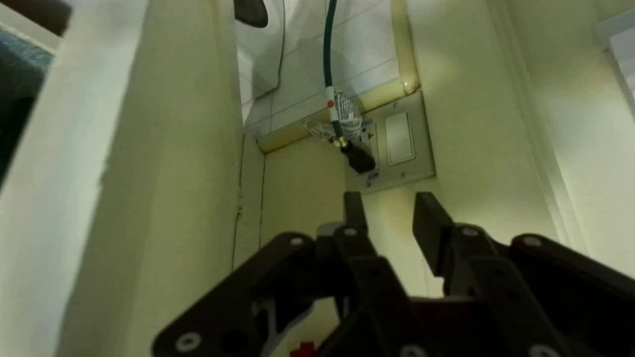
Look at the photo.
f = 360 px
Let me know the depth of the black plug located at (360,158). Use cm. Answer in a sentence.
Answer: The distance between the lens and the black plug located at (360,158) is 44.5 centimeters.
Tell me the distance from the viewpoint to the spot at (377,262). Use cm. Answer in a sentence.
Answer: The distance from the camera to the spot at (377,262) is 10.2 centimeters.
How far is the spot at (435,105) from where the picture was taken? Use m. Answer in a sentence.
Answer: Relative to the camera, the spot at (435,105) sits at a depth of 0.430 meters.
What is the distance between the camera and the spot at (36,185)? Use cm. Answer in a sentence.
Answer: The z-distance from the camera to the spot at (36,185) is 15.3 centimeters.
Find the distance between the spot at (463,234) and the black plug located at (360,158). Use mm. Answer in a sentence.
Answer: A straight line from the spot at (463,234) to the black plug located at (360,158) would be 322 millimeters long.
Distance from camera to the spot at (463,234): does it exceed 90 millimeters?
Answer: Yes.
